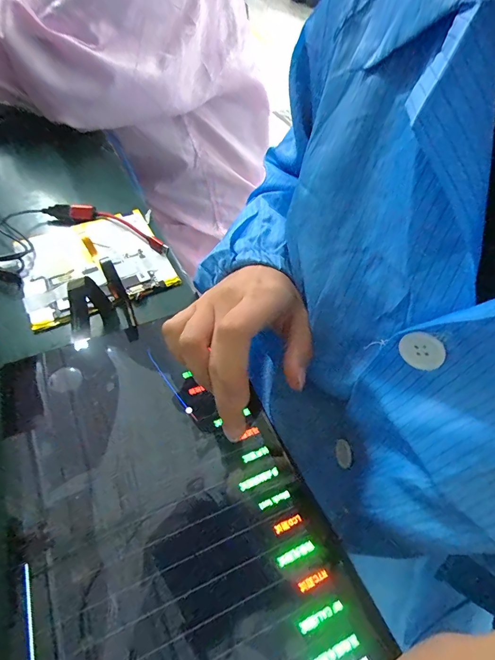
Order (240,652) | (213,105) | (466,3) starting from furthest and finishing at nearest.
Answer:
(213,105) → (240,652) → (466,3)

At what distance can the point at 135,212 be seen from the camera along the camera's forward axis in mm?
391

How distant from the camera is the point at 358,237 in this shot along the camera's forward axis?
18.7 cm

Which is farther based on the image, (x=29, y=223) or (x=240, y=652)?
(x=29, y=223)

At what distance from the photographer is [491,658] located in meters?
0.137

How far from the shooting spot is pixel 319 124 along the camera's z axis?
207 mm

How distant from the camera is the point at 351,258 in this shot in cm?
19.3

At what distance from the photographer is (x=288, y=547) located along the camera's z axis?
185 millimetres

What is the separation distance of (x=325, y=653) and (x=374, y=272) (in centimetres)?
18.0

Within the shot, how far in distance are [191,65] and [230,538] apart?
607mm

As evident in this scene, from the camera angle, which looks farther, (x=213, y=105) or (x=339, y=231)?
(x=213, y=105)

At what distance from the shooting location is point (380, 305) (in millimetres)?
186

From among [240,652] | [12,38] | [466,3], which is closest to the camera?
[466,3]

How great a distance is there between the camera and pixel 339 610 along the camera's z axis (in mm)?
170

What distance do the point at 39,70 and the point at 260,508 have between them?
55.6 cm

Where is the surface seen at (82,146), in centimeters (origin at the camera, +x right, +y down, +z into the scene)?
(-24.0, -26.7, 51.9)

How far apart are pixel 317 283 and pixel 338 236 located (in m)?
0.029

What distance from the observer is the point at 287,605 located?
0.560 ft

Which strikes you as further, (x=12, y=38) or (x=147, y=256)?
(x=12, y=38)

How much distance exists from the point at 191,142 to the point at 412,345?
1.985 ft

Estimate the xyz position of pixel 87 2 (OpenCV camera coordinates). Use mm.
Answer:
(-197, -404, 438)

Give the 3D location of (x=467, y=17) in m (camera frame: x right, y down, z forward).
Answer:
(0.070, -0.100, 0.114)

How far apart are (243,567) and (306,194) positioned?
20.5 centimetres
